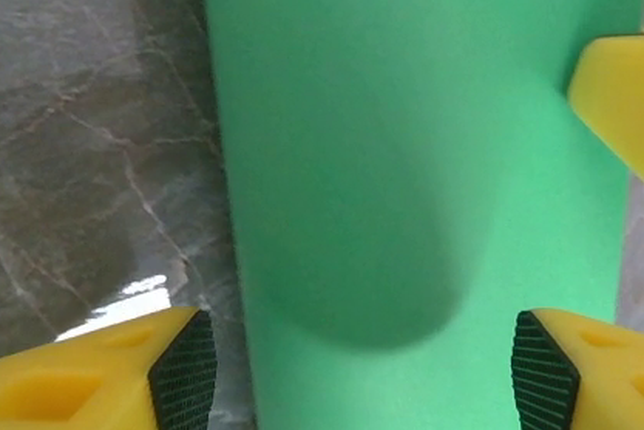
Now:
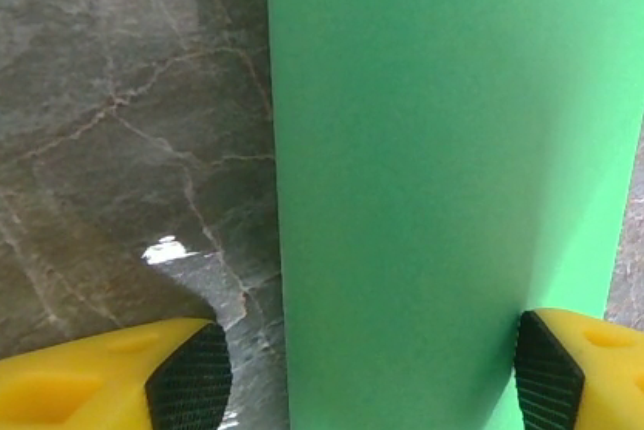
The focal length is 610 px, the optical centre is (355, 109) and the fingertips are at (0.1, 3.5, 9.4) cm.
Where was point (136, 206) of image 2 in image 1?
[85, 187]
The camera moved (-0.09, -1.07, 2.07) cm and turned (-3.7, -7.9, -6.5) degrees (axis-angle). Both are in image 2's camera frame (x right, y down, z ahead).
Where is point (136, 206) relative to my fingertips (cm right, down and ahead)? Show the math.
In image 1: (85, 187)
Lens distortion: small
Corrected for the turn = (85, 187) rotated by (3.7, 7.9, 6.5) degrees = (177, 120)
Parallax in y = 120 - 206 = -86 px
Pixels from centre = 120 - 109 = 11 px
Depth = (focal length × move down - pixels from centre × move ahead) / parallax = (610 × (-1.07) - 11 × 2.07) / (-86) = (-652.7 - 22.77) / (-86) = -675.47 / (-86) = 7.9 cm
Right of the camera = (x - centre x) × depth / focal length = (136 - 355) × 7.9 / 610 = -2.8 cm
Down from the camera = (y - centre y) × depth / focal length = (206 - 109) × 7.9 / 610 = 1.3 cm
From the fingertips = (right, down, depth) - fingertips = (-2.8, 1.3, 7.9) - (0.1, 3.5, 9.4) = (-2.9, -2.2, -1.5) cm
If I closed now, would that point be between the fingertips? no
